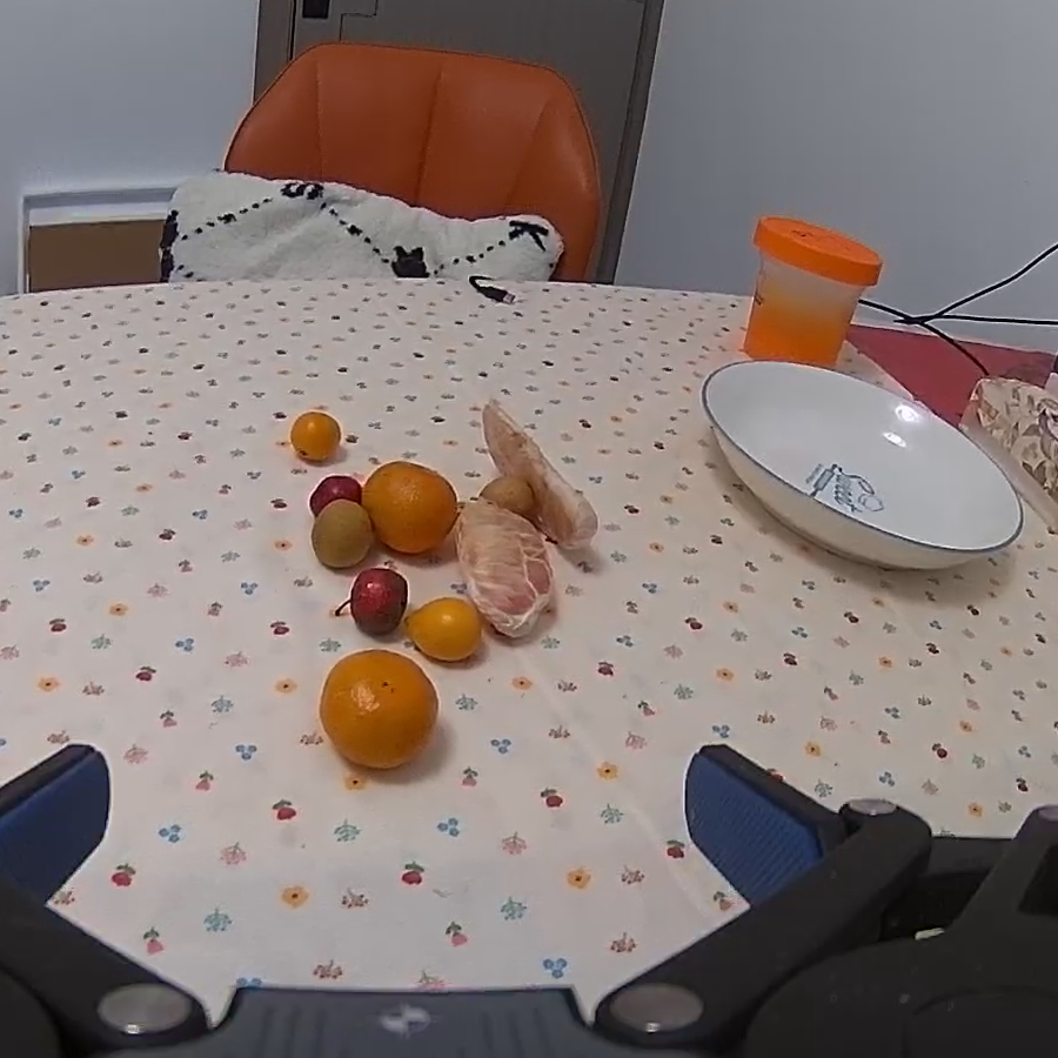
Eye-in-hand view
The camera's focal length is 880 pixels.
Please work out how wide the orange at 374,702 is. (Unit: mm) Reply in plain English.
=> From the image, the width of the orange at 374,702 is estimated at 38 millimetres.
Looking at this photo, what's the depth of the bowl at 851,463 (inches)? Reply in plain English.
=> Measured from the camera, the bowl at 851,463 is 20 inches away.
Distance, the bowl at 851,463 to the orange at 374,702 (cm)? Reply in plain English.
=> Measured in 3D, the distance from the bowl at 851,463 to the orange at 374,702 is 38 centimetres.
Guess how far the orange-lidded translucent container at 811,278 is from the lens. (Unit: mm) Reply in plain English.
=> In this image, the depth of the orange-lidded translucent container at 811,278 is roughly 576 millimetres.
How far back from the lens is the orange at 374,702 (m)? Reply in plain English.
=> The distance between the lens and the orange at 374,702 is 0.28 metres.
